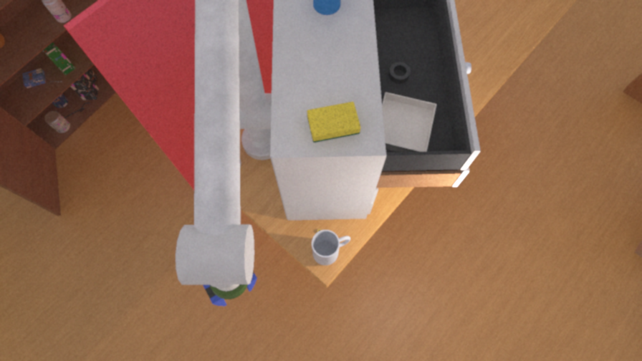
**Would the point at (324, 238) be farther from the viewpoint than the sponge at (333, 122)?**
yes

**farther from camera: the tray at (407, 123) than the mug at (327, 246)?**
no

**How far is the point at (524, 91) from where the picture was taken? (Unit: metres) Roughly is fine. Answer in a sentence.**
Relative to the camera, the point at (524, 91) sits at a depth of 2.4 m.

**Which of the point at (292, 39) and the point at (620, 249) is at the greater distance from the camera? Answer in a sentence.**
Of the pair the point at (292, 39) and the point at (620, 249), the one farther out is the point at (620, 249).

